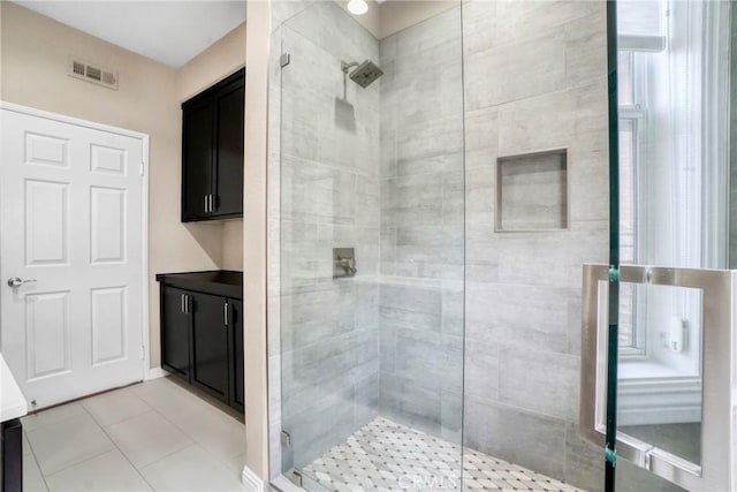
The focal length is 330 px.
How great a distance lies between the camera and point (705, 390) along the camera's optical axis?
0.48m

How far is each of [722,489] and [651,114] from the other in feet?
1.93

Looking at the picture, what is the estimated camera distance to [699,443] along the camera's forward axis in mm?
486

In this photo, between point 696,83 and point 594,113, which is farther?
point 594,113

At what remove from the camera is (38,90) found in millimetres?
2209

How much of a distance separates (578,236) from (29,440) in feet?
10.4

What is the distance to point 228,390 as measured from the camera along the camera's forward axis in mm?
2148

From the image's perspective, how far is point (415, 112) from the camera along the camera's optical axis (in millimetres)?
1794

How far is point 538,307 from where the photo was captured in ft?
5.39

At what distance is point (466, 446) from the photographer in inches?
72.7

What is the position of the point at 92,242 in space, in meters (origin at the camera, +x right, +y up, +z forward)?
(-2.06, 0.03, 2.45)

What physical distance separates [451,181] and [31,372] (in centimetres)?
297

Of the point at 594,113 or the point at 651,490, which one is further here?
the point at 594,113

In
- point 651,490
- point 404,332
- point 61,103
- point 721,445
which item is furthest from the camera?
point 61,103

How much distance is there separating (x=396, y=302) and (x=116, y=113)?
102 inches

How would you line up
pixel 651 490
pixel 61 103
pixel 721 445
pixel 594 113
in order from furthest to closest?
pixel 61 103 → pixel 594 113 → pixel 651 490 → pixel 721 445

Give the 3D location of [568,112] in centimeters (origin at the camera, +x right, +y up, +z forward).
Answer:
(95, 63, 156)

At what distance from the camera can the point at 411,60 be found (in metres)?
1.77

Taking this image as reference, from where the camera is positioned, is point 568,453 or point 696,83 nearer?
point 696,83

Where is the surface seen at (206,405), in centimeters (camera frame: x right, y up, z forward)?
(-116, -114, 236)

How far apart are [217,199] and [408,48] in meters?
1.72

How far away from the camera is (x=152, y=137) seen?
2.75 meters

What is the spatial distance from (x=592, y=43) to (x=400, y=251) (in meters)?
1.32
